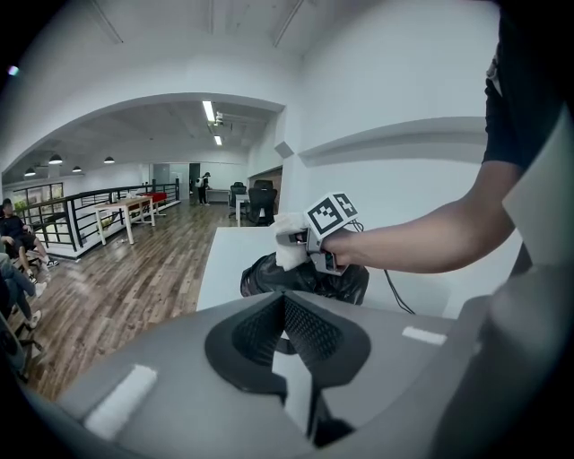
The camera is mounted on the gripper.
In terms of depth, which comes first from the camera: the spot at (193,305) or the backpack seen at (269,275)?
Answer:
backpack seen at (269,275)
Say which is more distant from the camera: the cloth seen at (289,259) or the spot at (195,191).
Answer:
spot at (195,191)
distance the backpack seen at (269,275) and the cloth seen at (289,259)
Report lengths in cm. Leave out the unit.
Answer:
8.5
For this image, determine the depth of the spot at (279,262). Report lengths in cm. Leave out the unit.
Answer:
35.5
Is the spot at (396,138) more than 30 cm from where the picture was taken?
Answer:
Yes.
